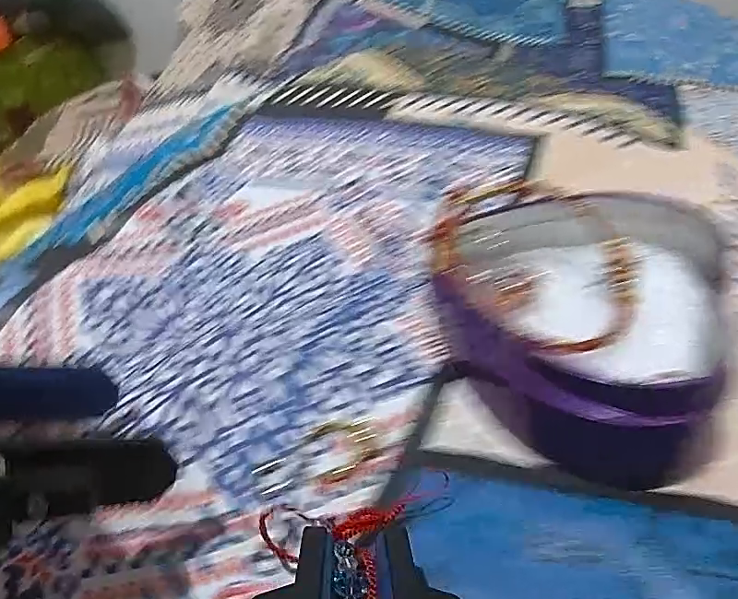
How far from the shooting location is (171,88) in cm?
62.6

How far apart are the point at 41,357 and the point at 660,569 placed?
212 mm

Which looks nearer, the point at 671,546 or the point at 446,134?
the point at 671,546

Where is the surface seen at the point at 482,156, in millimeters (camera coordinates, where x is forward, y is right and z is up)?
(273, 55, 72)

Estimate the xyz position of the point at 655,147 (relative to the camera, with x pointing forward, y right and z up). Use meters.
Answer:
(0.273, 0.152, 0.087)

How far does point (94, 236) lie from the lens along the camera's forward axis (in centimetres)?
24.5

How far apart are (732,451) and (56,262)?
26.4 centimetres

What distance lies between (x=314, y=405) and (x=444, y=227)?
6.7cm

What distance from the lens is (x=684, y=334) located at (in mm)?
145

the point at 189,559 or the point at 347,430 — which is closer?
the point at 189,559

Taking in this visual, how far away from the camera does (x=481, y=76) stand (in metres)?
0.34

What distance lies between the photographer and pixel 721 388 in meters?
0.11

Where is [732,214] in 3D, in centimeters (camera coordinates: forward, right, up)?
(21.8, 16.2, 4.6)

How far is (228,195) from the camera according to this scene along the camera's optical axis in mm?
285

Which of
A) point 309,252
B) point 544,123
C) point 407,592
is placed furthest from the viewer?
point 544,123

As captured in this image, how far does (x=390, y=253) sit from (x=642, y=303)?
10.5 cm

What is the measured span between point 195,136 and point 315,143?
0.08m

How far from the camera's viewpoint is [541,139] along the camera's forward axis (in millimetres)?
277

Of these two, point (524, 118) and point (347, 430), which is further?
point (524, 118)

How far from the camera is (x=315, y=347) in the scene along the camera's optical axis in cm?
19.3

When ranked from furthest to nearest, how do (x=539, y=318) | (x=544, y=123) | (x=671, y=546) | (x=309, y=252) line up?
(x=544, y=123) → (x=309, y=252) → (x=539, y=318) → (x=671, y=546)

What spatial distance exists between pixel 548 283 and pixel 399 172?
0.13 meters

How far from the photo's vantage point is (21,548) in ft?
0.41
